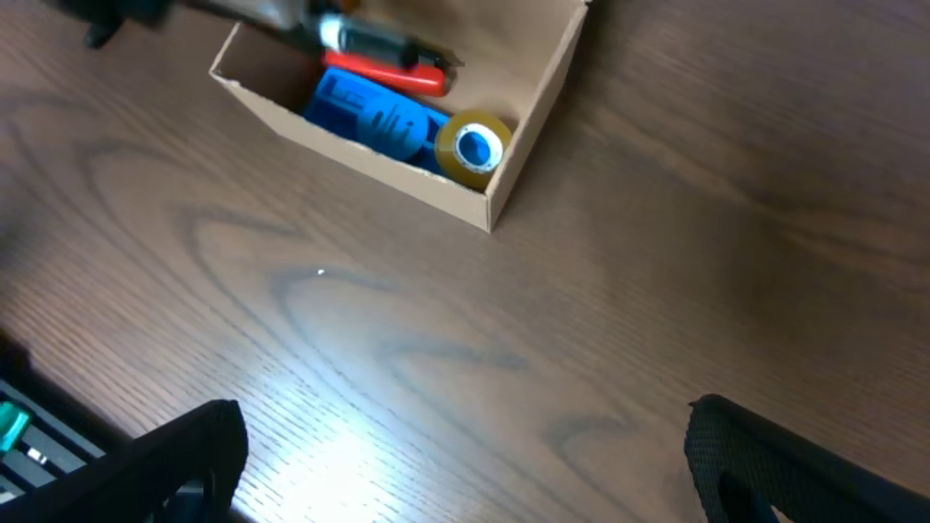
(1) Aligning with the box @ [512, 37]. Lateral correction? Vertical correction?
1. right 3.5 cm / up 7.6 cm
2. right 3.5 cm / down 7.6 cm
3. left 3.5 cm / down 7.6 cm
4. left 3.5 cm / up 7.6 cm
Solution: 1
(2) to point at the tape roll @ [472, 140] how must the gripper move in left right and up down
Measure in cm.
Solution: right 0.7 cm / up 0.9 cm
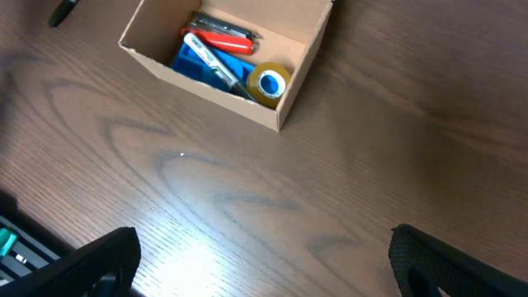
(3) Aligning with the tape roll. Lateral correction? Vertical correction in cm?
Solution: right 0.7 cm / up 1.0 cm
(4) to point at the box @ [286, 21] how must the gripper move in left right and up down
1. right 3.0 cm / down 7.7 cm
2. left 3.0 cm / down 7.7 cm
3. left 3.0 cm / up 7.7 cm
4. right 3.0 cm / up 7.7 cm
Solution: 4
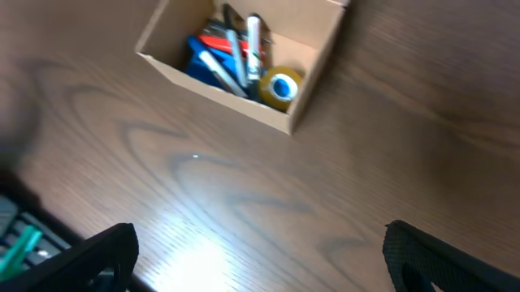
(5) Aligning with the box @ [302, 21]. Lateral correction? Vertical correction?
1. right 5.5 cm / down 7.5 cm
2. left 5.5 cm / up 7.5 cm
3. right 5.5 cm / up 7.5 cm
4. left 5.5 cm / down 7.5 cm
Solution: 3
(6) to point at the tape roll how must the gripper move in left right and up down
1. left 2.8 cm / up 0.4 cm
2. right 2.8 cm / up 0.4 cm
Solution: 2
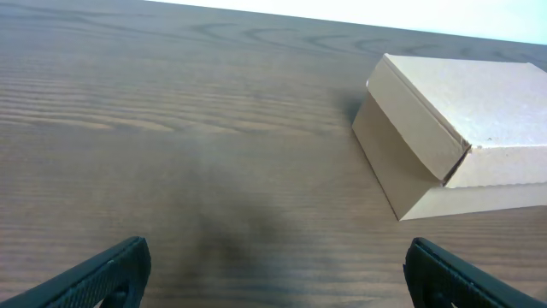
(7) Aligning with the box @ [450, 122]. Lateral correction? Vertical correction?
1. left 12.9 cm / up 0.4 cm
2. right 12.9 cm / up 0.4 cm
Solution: 2
